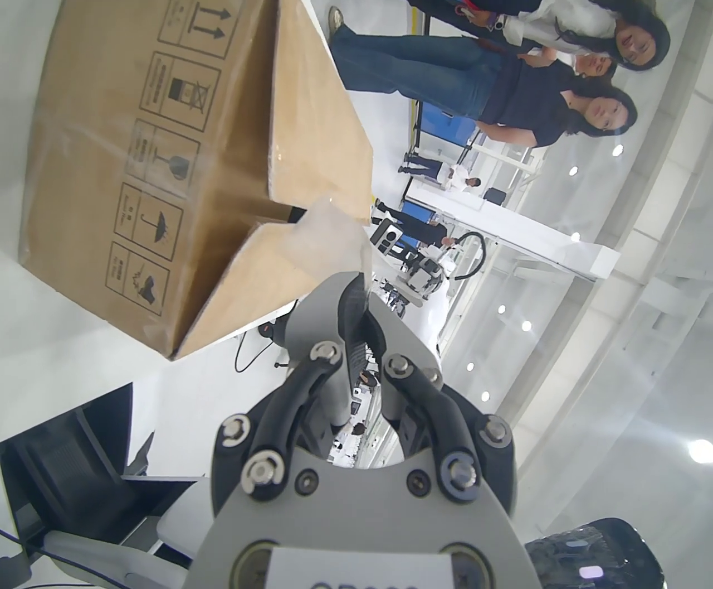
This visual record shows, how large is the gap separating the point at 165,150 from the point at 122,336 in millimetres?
290

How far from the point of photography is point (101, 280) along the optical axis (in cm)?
17.3

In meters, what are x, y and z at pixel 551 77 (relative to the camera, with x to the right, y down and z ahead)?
(0.892, -1.026, 1.158)

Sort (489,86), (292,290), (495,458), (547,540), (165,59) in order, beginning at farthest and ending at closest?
(489,86) > (547,540) > (292,290) > (165,59) > (495,458)

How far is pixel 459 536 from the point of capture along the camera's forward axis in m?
0.049

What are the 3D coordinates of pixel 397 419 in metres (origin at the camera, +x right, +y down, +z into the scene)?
(0.012, 0.041, 0.087)

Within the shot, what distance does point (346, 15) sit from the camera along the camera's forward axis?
4.695 ft

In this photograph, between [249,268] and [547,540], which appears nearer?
[249,268]

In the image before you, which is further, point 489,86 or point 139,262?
point 489,86

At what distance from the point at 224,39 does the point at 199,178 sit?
71 millimetres

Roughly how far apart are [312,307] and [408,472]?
0.210ft

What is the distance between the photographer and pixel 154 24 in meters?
0.132

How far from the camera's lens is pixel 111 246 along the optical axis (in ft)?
0.542

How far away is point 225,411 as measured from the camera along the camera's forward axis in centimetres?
219.6

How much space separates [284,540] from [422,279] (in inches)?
15.96

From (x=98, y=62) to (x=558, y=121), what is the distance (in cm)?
170.5

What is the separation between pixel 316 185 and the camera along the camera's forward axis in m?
0.206

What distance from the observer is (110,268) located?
16.9cm

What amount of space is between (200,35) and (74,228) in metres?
0.149

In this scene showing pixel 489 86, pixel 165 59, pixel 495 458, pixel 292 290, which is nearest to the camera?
pixel 495 458

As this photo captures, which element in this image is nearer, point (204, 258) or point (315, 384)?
point (315, 384)

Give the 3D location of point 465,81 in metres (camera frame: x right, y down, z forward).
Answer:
(0.508, -1.043, 1.249)

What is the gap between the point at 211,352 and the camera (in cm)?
173.4
